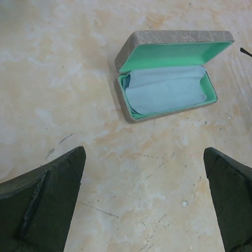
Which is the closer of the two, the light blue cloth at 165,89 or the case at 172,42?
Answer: case
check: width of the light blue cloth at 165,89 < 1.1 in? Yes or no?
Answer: No.
